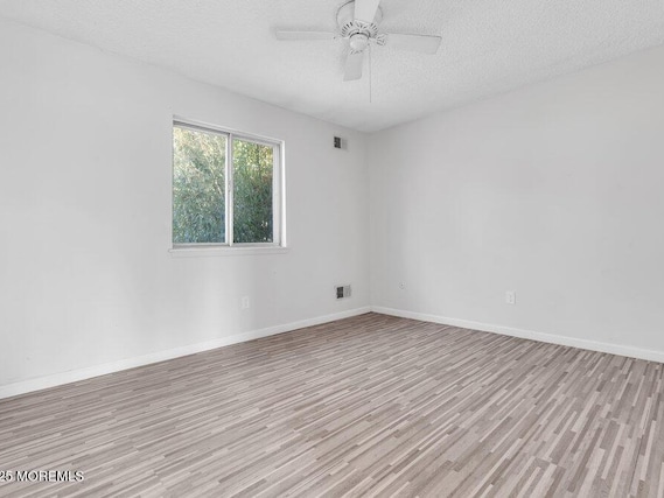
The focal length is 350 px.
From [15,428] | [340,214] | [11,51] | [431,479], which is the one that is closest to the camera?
[431,479]

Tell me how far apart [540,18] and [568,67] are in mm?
952

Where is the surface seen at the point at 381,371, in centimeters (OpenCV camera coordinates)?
(38, 94, 270)

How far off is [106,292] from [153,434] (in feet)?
4.51

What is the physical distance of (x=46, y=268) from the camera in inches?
100

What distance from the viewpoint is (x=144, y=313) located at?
297 cm

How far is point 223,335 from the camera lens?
3468 millimetres

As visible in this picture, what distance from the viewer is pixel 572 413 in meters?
1.98

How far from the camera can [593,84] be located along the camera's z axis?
121 inches

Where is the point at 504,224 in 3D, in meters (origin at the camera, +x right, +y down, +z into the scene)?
(1.82, -0.26, 3.66)

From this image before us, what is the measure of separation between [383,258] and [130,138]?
127 inches

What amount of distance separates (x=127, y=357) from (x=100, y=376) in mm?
212

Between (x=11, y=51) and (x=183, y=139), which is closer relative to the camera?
(x=11, y=51)

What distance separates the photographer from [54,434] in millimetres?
1916

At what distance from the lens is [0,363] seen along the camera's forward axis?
2.37 meters

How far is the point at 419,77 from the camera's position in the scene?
3267 mm

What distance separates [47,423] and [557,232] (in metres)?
4.10

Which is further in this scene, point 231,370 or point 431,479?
point 231,370

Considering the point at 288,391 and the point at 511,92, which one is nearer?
the point at 288,391

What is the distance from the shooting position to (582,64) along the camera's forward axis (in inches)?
119

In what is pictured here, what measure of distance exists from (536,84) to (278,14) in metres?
2.58

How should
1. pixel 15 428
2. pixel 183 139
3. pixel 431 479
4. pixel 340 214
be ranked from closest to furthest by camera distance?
pixel 431 479 → pixel 15 428 → pixel 183 139 → pixel 340 214

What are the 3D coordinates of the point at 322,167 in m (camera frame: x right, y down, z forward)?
(-0.11, -1.02, 4.41)
